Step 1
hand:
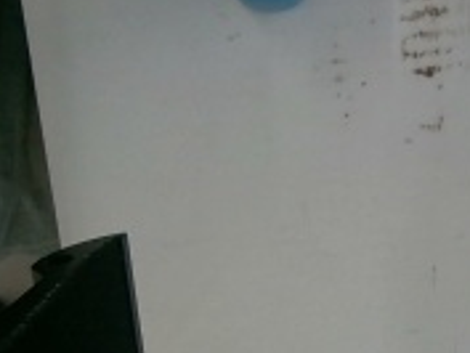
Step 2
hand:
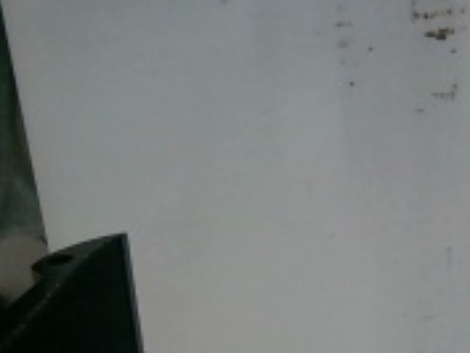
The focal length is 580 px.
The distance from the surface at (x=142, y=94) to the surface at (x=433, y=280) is 203 mm.
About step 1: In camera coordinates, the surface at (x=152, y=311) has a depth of 390 mm.
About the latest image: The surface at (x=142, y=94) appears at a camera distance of 345 mm.
